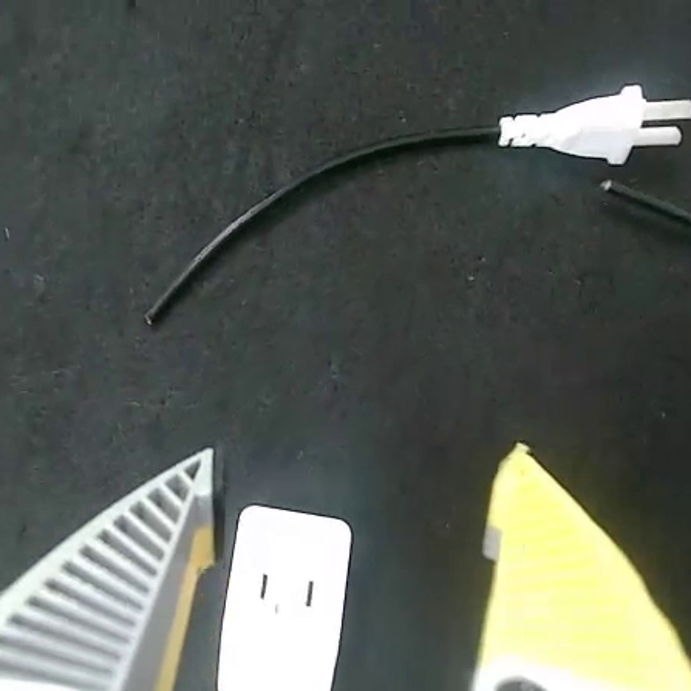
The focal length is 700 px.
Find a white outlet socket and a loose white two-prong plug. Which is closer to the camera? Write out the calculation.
White outlet socket: at (285, 611), depth ≈ 17.4 cm
Loose white two-prong plug: at (594, 127), depth ≈ 21.0 cm
Depths: 17.4 < 21.0
Closer: white outlet socket
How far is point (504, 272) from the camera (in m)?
0.21
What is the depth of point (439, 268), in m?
0.21
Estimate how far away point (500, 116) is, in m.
0.22
